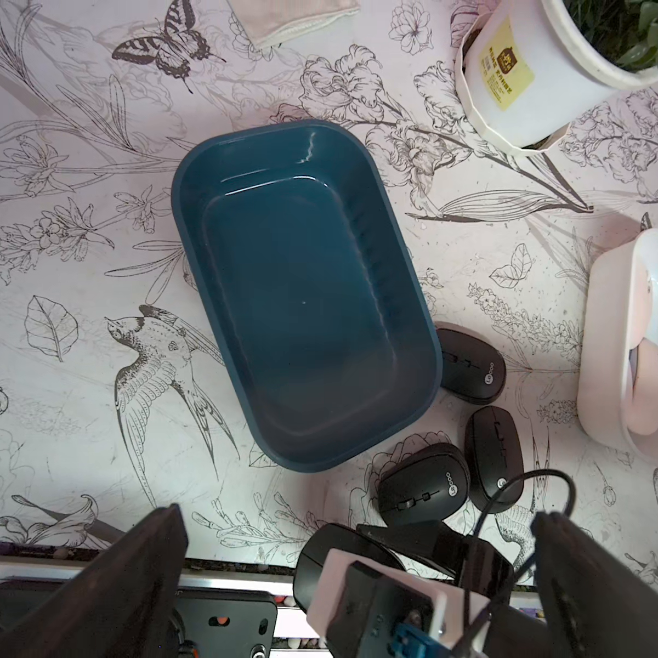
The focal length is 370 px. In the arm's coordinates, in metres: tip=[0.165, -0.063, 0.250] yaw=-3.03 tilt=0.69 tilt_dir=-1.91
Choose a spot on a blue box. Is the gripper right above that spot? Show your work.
Blue box: at (306, 297)
Going straight down, the gripper lands at: (266, 426)
Error right in the image ≈ 0.033 m
Error up in the image ≈ 0.108 m
Image right, in the arm's axes = (cos(yaw), sin(yaw)) = (cos(-3.03), sin(-3.03)) = (-0.994, -0.111)
Image up, in the arm's axes = (-sin(yaw), cos(yaw)) = (0.111, -0.994)
Move = error right × image right + error up × image up = 0.033 × (-0.994, -0.111) + 0.108 × (0.111, -0.994) = (-0.021, -0.111) m
Target = tip + move = (0.165, -0.063) + (-0.021, -0.111) = (0.144, -0.174) m
Length of the move = √((-0.021)² + (-0.111)²) = 0.113 m
Lined up (within 0.02 m)? 0.113 ≥ 0.02, so no
